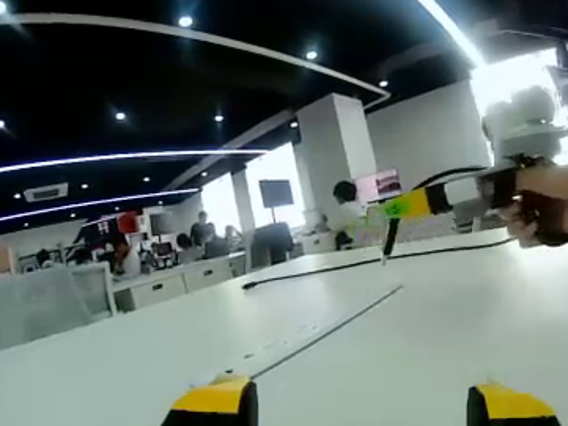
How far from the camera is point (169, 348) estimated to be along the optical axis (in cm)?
37.9

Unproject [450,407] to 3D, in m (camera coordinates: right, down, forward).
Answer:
(0.085, 0.107, 0.141)

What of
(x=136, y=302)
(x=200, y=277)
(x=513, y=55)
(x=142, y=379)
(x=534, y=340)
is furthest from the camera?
(x=513, y=55)

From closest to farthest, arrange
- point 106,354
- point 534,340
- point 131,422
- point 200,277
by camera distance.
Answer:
point 534,340 < point 131,422 < point 106,354 < point 200,277

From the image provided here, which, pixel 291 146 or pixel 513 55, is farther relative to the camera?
pixel 291 146

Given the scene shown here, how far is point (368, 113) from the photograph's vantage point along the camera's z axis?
5.799m

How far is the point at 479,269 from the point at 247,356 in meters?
0.324

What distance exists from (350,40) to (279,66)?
936 mm

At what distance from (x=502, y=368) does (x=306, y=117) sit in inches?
189.45

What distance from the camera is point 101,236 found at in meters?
4.306

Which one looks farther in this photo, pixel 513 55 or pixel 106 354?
pixel 513 55

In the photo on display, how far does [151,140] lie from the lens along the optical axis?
205.80 inches

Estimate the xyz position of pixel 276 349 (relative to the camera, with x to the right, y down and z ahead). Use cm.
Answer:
(-1.2, 13.1, 30.2)

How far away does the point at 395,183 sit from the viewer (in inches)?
152.44

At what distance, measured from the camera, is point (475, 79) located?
407.4cm

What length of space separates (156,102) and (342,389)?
4.594 meters

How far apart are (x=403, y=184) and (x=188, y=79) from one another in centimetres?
384.2

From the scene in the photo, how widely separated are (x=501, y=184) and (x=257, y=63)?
3939 mm

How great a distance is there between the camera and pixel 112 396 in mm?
247

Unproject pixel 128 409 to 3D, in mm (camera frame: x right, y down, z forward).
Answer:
(-139, 156, 219)

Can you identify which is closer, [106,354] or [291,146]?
[106,354]

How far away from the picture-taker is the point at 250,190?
6.587 meters

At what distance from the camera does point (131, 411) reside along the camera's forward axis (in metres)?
0.216
